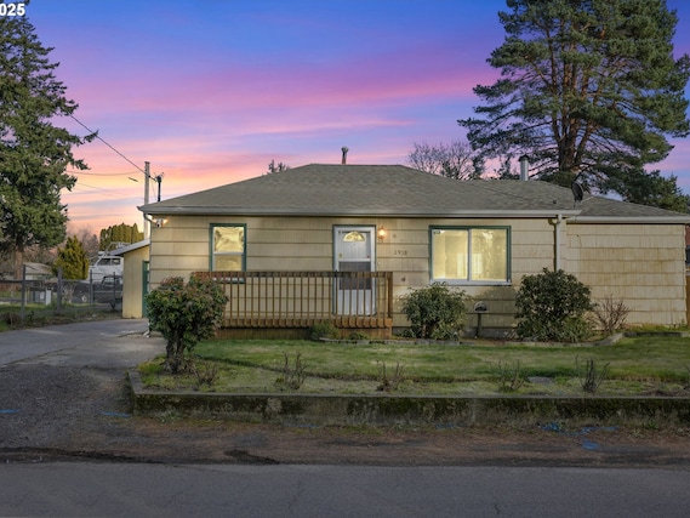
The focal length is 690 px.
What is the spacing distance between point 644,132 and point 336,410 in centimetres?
2713

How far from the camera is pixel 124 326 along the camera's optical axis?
17733mm

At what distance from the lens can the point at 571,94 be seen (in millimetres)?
30039

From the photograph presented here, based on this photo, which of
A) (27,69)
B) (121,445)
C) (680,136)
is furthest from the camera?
(27,69)

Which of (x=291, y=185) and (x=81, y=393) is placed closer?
(x=81, y=393)

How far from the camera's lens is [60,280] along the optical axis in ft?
67.3

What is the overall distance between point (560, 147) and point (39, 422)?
29047 mm

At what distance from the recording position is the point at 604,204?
17.0m

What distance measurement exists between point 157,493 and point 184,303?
145 inches

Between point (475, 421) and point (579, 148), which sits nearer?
point (475, 421)

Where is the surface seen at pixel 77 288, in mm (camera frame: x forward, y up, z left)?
(34913, -1465, 13485)

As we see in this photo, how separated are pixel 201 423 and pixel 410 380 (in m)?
2.74

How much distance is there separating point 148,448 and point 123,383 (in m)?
3.08

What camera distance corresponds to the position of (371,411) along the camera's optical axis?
7113 millimetres

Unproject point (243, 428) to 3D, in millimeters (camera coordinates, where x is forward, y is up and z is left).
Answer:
(6903, -1697, 1018)

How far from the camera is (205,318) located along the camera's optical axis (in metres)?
8.36

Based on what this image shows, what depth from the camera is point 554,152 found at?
32.6 metres

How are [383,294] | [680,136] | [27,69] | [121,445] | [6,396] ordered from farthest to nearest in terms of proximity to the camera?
[27,69], [680,136], [383,294], [6,396], [121,445]

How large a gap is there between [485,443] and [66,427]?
4.07m

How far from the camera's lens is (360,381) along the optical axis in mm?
8623

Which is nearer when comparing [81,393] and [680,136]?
[81,393]

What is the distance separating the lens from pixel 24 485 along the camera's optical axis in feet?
16.2

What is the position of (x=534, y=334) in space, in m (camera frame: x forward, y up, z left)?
(13.53, -1.48, -3.74)
